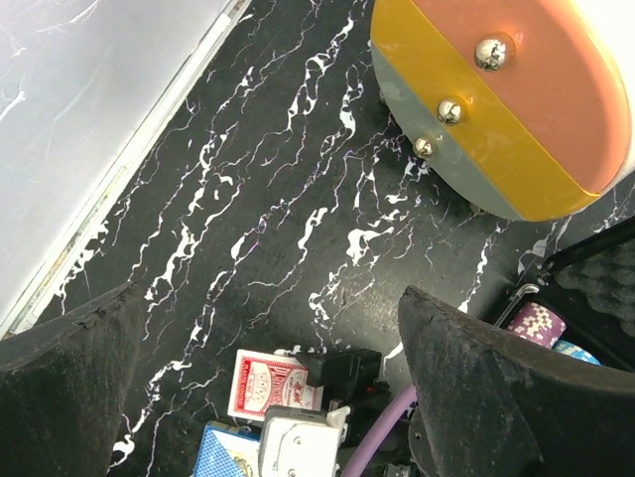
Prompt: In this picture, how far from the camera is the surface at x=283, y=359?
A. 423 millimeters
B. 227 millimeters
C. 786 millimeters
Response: A. 423 millimeters

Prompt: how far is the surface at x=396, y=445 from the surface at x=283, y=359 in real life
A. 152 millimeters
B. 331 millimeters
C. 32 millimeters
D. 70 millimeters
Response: A. 152 millimeters

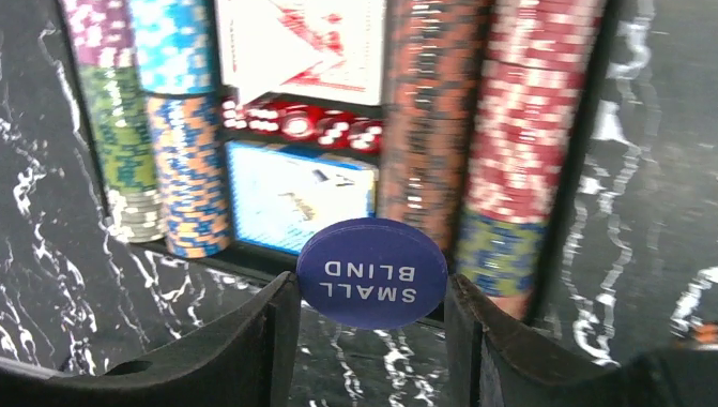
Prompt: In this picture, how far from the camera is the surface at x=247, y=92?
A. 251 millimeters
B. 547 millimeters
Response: A. 251 millimeters

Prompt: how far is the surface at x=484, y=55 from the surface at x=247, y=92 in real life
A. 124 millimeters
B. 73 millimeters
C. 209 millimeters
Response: A. 124 millimeters

